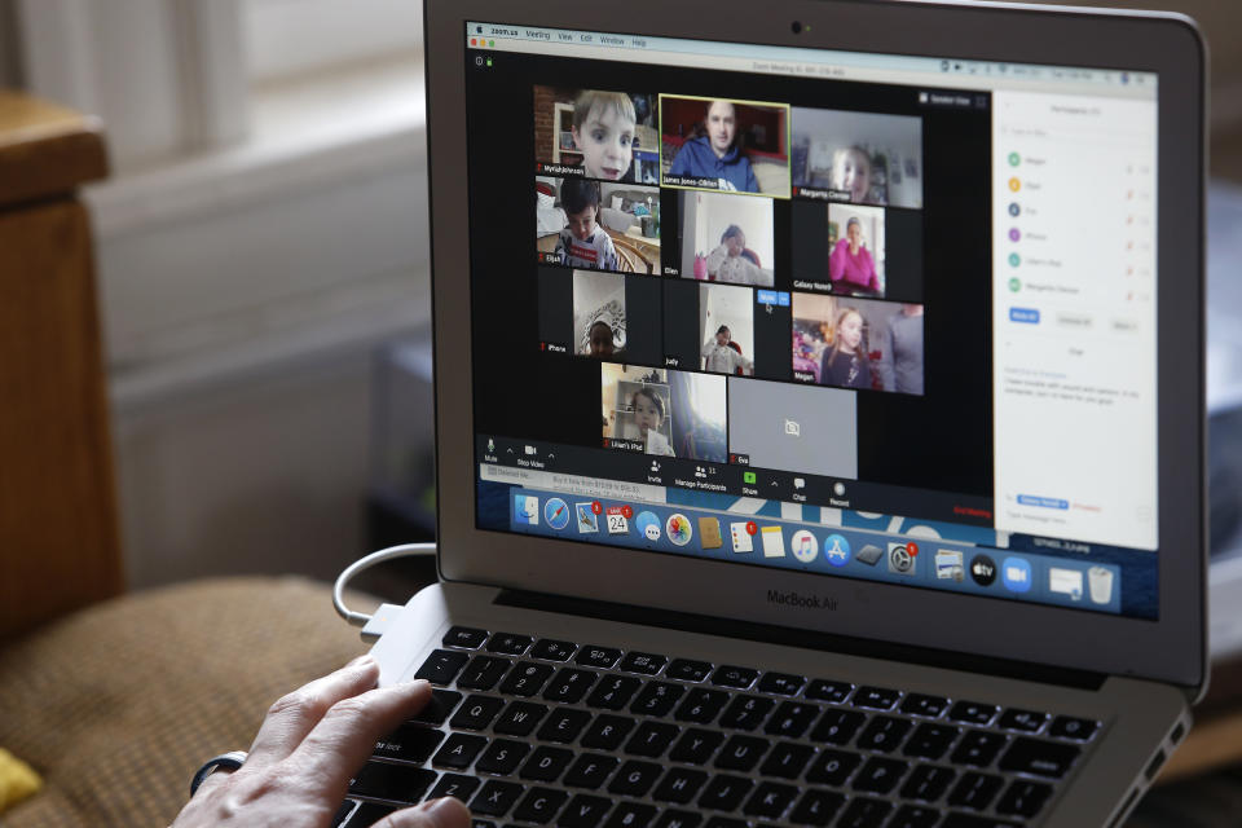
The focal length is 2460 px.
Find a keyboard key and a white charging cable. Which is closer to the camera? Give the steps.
Keyboard key: pixel (392, 782), depth ≈ 79.9 cm
White charging cable: pixel (366, 566), depth ≈ 90.6 cm
Depths: 79.9 < 90.6
Answer: keyboard key
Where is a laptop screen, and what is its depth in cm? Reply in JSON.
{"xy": [817, 312], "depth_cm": 81.0}
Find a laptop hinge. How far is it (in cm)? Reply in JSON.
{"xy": [800, 637], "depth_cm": 84.3}
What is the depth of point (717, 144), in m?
0.81
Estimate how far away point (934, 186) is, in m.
0.79
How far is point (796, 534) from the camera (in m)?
0.84
